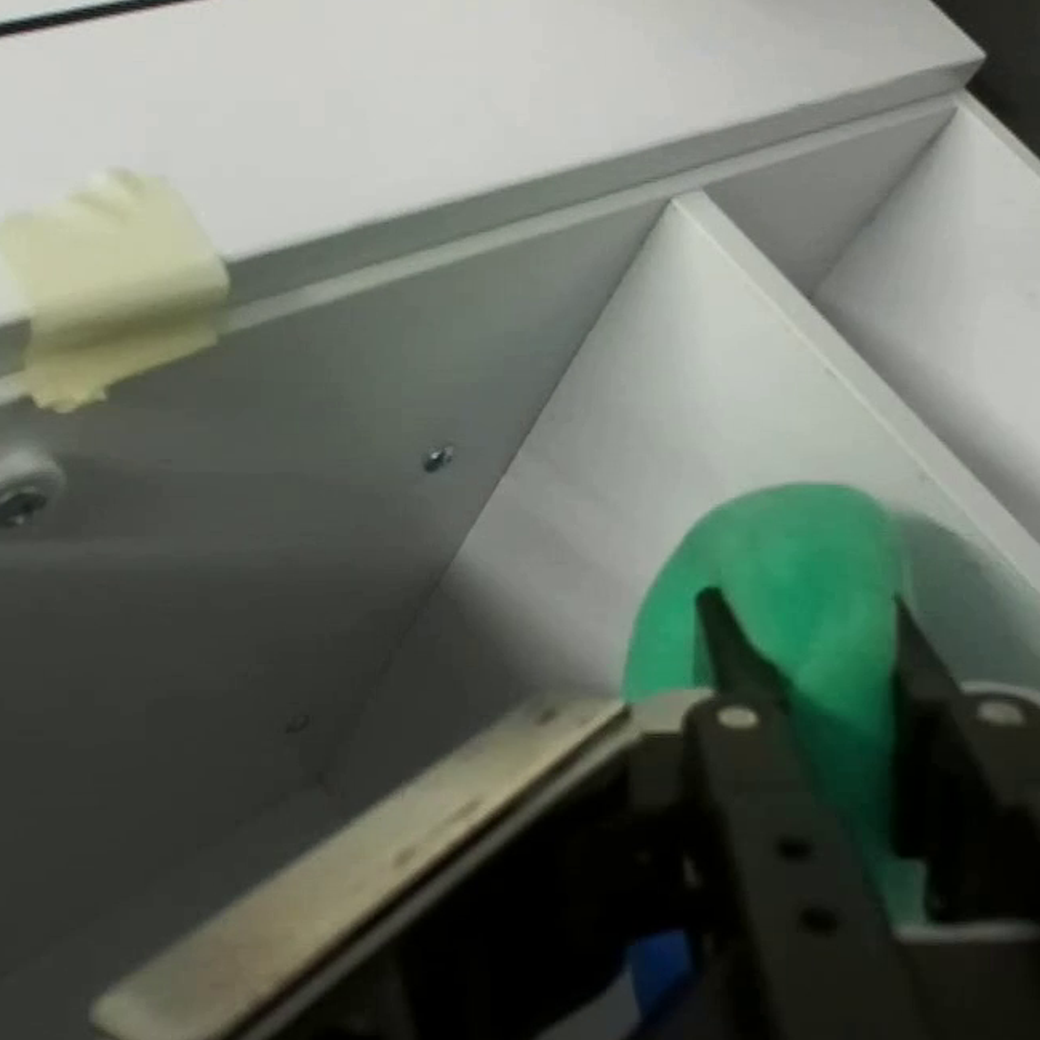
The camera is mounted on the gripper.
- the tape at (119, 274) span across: 2.3 cm
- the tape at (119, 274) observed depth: 13.6 cm
